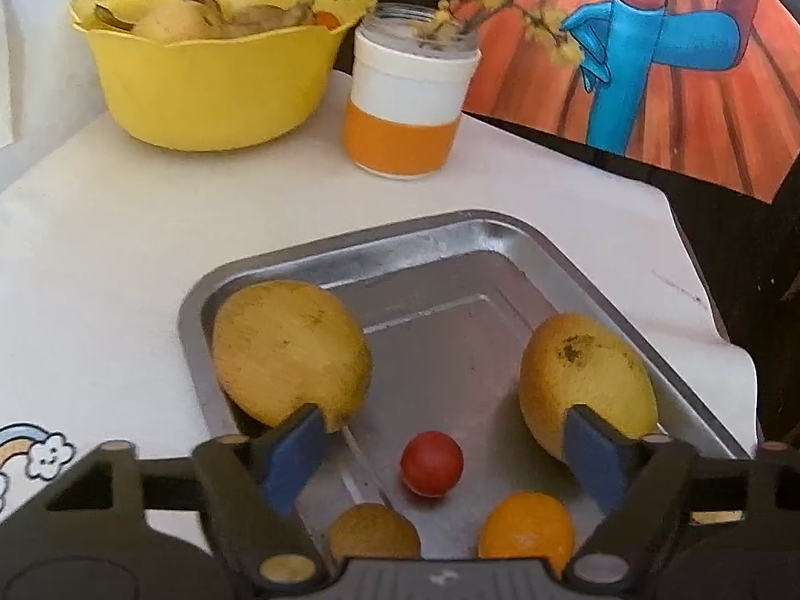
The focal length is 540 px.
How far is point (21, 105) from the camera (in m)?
0.258
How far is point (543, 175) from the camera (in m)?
0.419
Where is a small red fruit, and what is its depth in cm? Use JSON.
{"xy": [431, 464], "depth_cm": 18.5}
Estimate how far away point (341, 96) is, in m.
0.442
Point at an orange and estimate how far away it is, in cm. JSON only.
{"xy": [527, 525], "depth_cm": 16.0}
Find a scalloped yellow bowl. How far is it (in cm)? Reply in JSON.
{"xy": [210, 89], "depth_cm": 27.6}
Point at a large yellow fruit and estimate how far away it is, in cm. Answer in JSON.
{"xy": [291, 355], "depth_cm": 17.3}
